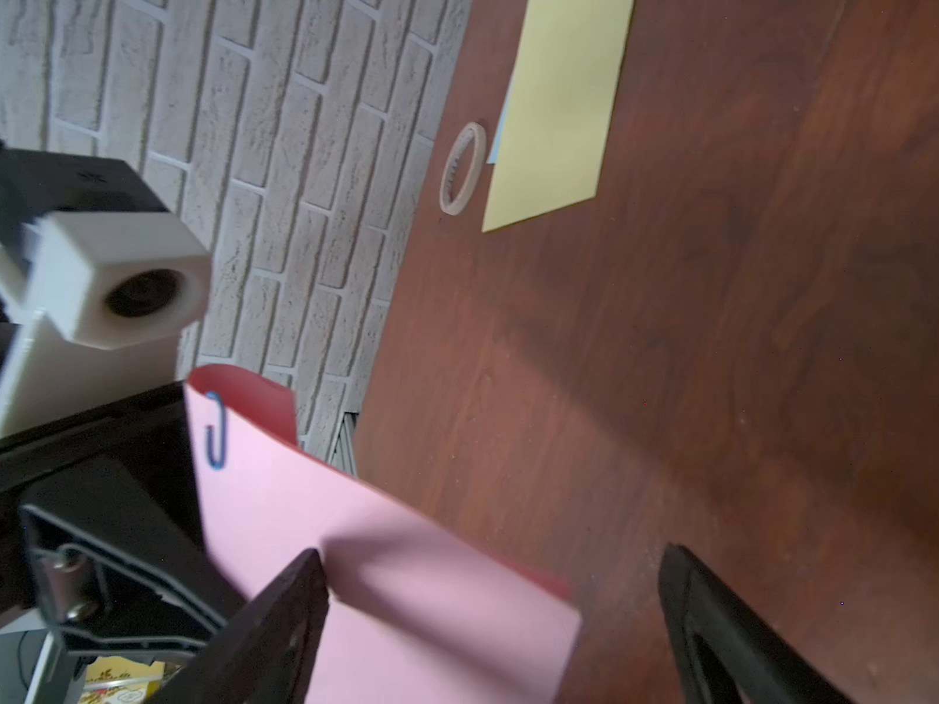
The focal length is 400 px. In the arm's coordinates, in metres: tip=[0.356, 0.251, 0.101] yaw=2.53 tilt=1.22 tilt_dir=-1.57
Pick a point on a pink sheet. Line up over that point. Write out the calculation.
Pink sheet: at (446, 629)
Where the gripper would land: (498, 571)
Gap right in the image ~ 0.003 m
Gap up in the image ~ -0.009 m
Image right, in the arm's axes = (cos(yaw), sin(yaw)) = (cos(2.53), sin(2.53)) = (-0.819, 0.574)
Image up, in the arm's axes = (-sin(yaw), cos(yaw)) = (-0.574, -0.819)
Move = gap right * image right + gap up * image up = 0.003 * (-0.819, 0.574) + (-0.009) * (-0.574, -0.819) = (0.003, 0.009) m
Target = tip + move = (0.356, 0.251) + (0.003, 0.009) = (0.359, 0.260) m
Distance to move = sqrt(0.003**2 + 0.009**2) = 0.009 m
Lined up before moving (within 0.02 m)? 0.009 < 0.02, so yes
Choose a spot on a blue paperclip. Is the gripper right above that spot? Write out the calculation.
Blue paperclip: at (212, 394)
Where the gripper would land: (498, 571)
Gap right in the image ~ -0.029 m
Gap up in the image ~ 0.037 m
Image right, in the arm's axes = (cos(yaw), sin(yaw)) = (cos(2.53), sin(2.53)) = (-0.819, 0.574)
Image up, in the arm's axes = (-sin(yaw), cos(yaw)) = (-0.574, -0.819)
Move = gap right * image right + gap up * image up = -0.029 * (-0.819, 0.574) + 0.037 * (-0.574, -0.819) = (0.003, -0.047) m
Target = tip + move = (0.356, 0.251) + (0.003, -0.047) = (0.359, 0.204) m
Distance to move = sqrt(0.003**2 + (-0.047)**2) = 0.047 m
Lined up (within 0.02 m)? 0.047 >= 0.02, so no
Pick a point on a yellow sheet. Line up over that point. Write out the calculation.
Yellow sheet: at (571, 42)
Where the gripper would land: (498, 571)
Gap right in the image ~ -0.032 m (measured in the arm's xy plane; from this camera angle, the point appears right of the landing spot)
Gap up in the image ~ 0.307 m
Image right, in the arm's axes = (cos(yaw), sin(yaw)) = (cos(2.53), sin(2.53)) = (-0.819, 0.574)
Image up, in the arm's axes = (-sin(yaw), cos(yaw)) = (-0.574, -0.819)
Move = gap right * image right + gap up * image up = -0.032 * (-0.819, 0.574) + 0.307 * (-0.574, -0.819) = (-0.150, -0.270) m
Target = tip + move = (0.356, 0.251) + (-0.150, -0.270) = (0.206, -0.019) m
Distance to move = sqrt((-0.150)**2 + (-0.270)**2) = 0.309 m
Lined up before moving (within 0.02 m)? 0.309 >= 0.02, so no
